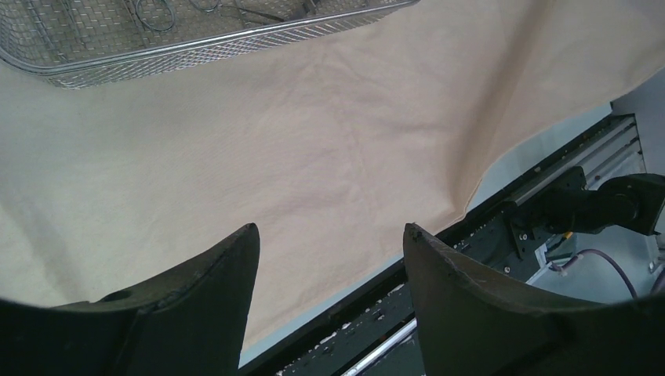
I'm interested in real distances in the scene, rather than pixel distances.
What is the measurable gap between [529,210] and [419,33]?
0.302 meters

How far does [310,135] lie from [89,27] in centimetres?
20.3

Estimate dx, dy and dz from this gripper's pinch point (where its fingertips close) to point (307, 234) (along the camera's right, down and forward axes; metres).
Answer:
(-0.026, 0.029, 0.197)

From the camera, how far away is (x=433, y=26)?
422 mm

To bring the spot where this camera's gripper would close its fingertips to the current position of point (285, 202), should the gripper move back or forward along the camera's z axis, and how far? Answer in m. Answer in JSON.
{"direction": "forward", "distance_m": 0.187}

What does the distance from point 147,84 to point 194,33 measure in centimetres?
6.3

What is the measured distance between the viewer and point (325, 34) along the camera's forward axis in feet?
1.157

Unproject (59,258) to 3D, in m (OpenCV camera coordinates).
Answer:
(-0.210, 0.053, 0.255)

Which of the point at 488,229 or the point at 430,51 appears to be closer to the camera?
the point at 430,51

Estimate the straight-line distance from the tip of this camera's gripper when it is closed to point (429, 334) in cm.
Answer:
6.0

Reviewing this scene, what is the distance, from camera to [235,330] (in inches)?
4.40

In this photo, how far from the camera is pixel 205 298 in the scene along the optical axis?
0.283 feet

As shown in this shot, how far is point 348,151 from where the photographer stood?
0.367m

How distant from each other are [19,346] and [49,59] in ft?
0.986

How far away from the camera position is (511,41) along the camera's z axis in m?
0.487

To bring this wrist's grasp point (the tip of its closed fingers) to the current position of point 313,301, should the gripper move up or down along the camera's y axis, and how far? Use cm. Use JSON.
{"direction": "down", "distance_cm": 9.9}

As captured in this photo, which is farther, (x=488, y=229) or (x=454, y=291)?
(x=488, y=229)

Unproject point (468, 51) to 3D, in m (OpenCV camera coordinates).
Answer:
(0.180, -0.185, 0.448)

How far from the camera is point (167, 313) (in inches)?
2.64

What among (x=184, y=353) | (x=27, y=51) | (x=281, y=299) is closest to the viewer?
(x=184, y=353)

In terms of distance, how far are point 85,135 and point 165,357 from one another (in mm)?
267

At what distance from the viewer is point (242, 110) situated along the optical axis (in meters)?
0.318

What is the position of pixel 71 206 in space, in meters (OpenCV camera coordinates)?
(-0.204, 0.013, 0.259)

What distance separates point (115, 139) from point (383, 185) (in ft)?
0.862

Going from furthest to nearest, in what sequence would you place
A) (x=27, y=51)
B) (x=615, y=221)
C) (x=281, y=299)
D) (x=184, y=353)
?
(x=615, y=221) > (x=281, y=299) > (x=27, y=51) > (x=184, y=353)

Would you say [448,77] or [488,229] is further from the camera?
[488,229]

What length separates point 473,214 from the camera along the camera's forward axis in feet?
1.519
